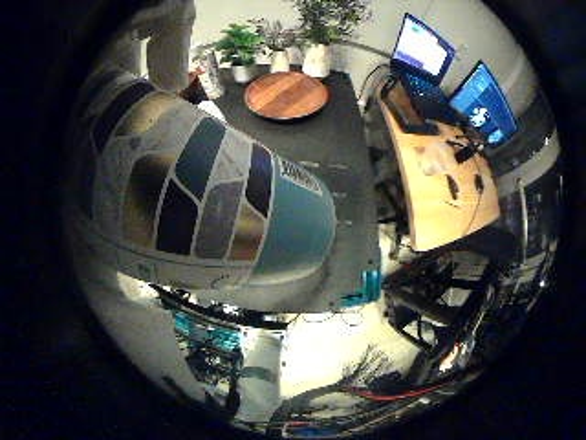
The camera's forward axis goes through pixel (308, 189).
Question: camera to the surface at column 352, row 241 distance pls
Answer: about 30.3 centimetres

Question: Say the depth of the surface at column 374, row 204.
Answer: about 33.9 centimetres

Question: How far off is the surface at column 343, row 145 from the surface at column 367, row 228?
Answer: about 23.6 centimetres

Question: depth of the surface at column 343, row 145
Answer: about 38.8 centimetres

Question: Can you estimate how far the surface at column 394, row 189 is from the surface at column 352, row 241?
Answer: about 108.9 centimetres

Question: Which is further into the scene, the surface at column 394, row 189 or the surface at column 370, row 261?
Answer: the surface at column 394, row 189

